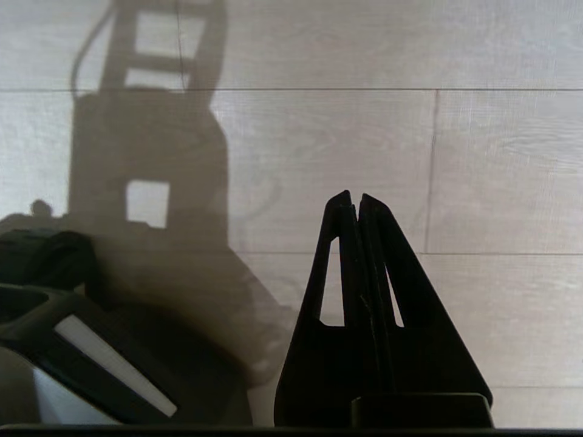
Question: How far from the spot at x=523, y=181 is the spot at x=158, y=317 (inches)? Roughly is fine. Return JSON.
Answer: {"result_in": 19}

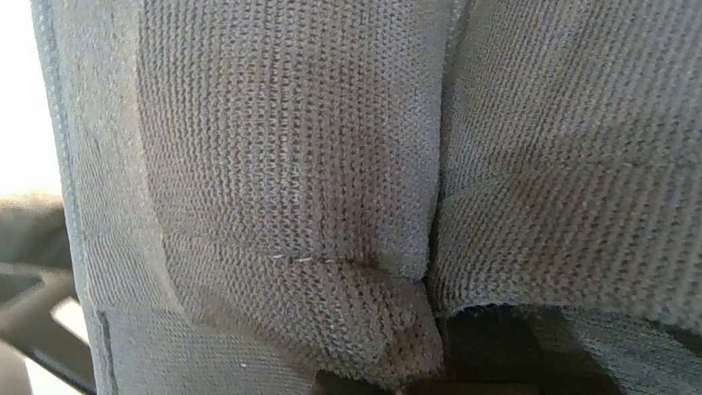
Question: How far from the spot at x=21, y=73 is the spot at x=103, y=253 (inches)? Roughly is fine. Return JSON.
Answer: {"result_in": 18}

